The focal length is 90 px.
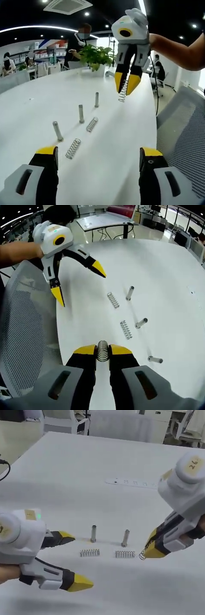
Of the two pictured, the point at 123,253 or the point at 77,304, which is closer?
the point at 77,304

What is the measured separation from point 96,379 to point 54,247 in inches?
12.95

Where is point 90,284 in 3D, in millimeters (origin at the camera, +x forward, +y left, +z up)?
(307, 41, 81)

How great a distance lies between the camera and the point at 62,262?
37.9 cm

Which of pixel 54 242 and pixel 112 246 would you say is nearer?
pixel 54 242

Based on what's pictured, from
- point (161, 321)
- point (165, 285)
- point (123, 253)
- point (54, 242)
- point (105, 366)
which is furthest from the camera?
point (123, 253)

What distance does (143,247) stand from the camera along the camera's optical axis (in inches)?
16.38

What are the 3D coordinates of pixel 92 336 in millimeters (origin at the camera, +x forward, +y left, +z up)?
(233, 26, -78)

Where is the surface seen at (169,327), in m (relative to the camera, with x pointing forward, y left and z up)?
(0.226, -0.214, -0.065)

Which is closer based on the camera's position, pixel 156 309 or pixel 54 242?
pixel 54 242

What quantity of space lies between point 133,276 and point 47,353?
0.407 meters

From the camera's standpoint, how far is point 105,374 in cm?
18.8

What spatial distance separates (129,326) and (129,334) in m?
0.023

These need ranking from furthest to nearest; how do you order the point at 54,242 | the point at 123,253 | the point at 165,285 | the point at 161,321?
the point at 123,253, the point at 165,285, the point at 161,321, the point at 54,242

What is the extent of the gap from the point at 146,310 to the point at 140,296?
50 millimetres

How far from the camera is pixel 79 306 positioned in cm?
27.3

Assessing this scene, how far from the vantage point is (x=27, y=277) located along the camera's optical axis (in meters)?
0.214

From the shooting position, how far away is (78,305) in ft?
0.899

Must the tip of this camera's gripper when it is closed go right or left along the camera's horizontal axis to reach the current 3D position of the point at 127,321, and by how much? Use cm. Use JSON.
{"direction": "right", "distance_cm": 7.0}

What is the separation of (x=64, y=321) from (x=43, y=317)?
0.321ft

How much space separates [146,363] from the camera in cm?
19.2

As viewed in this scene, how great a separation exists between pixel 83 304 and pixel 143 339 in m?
0.204

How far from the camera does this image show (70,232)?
5.18 inches

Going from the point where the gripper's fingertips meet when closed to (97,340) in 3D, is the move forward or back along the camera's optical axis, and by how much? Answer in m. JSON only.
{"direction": "forward", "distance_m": 0.102}

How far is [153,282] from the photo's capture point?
0.983 ft

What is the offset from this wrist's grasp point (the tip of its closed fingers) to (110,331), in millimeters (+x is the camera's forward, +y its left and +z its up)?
(111, -22, -4)

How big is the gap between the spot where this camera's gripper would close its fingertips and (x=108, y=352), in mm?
22
